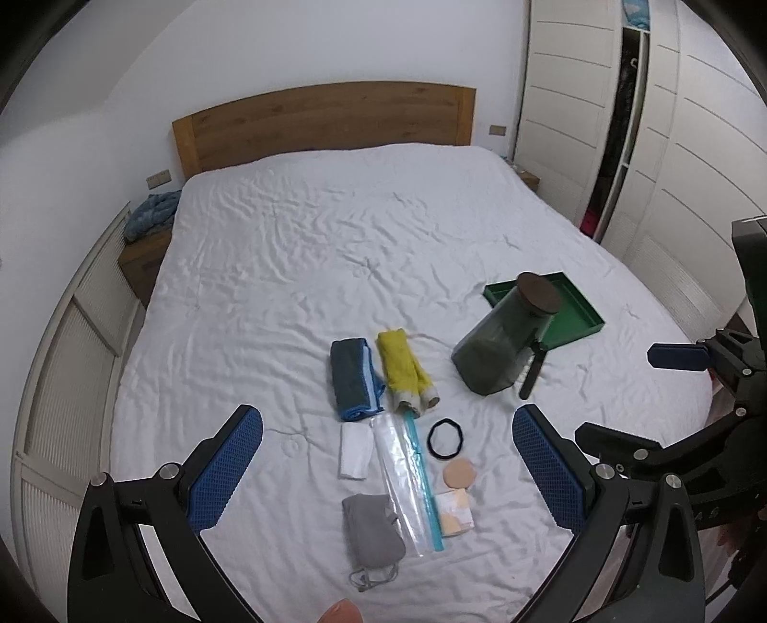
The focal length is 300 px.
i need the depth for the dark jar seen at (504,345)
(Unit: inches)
About 18.4 inches from the camera.
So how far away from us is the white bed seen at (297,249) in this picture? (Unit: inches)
Depth: 33.0 inches.
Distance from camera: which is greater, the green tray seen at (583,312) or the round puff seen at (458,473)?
My answer is the green tray.
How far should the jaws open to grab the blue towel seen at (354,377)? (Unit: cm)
roughly 8.6 centimeters
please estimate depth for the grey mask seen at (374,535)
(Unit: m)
Looks like 0.339 meters.
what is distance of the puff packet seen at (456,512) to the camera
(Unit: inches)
I'd say 14.9 inches.
